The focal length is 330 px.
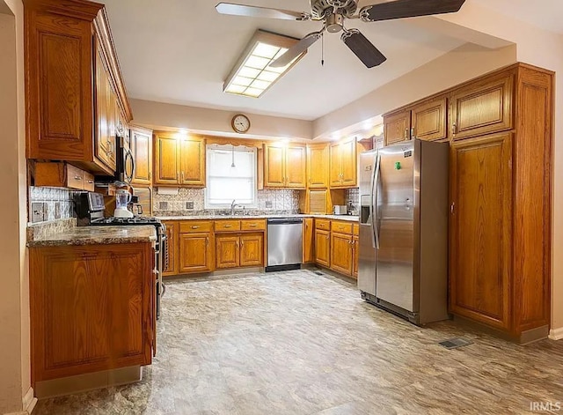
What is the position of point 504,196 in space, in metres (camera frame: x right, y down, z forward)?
(1.86, -0.10, 2.71)

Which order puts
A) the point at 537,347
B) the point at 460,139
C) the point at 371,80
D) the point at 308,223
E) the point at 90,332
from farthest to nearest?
1. the point at 308,223
2. the point at 371,80
3. the point at 460,139
4. the point at 537,347
5. the point at 90,332

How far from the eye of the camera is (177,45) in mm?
2977

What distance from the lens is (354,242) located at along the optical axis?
454 centimetres

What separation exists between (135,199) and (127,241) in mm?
2707

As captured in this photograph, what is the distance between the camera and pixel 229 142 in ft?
18.2

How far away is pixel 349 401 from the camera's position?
1.87 m

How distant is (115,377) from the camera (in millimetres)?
2062

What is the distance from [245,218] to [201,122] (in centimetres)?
161

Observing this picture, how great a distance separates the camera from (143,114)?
458 centimetres

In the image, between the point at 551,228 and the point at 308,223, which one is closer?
the point at 551,228

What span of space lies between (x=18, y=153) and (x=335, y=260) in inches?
161

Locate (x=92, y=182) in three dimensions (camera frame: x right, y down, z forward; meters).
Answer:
(-1.81, -0.24, 3.12)

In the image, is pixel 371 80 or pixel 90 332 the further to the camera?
pixel 371 80

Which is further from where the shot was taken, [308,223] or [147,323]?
[308,223]

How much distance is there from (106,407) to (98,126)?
1731 mm

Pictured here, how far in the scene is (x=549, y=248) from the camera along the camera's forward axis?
2803 millimetres

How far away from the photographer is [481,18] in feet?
7.88

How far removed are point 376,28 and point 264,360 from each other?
9.02ft

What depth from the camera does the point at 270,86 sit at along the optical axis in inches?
152

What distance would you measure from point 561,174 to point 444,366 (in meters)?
1.99

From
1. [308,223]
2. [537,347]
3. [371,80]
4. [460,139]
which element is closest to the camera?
[537,347]

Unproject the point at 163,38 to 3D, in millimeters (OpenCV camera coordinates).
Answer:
(-1036, -1479, 2848)
